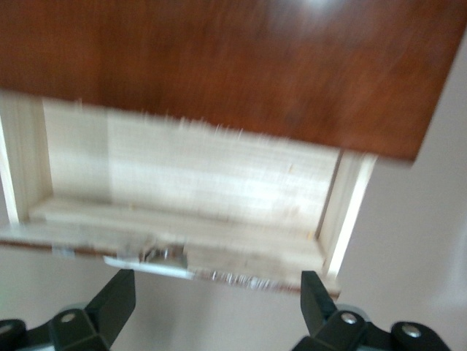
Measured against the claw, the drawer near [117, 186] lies left.
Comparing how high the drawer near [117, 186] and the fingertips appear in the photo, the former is higher.
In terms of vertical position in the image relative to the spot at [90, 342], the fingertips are further up.
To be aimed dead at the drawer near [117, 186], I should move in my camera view up.
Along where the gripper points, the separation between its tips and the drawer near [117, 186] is 14.8 centimeters.
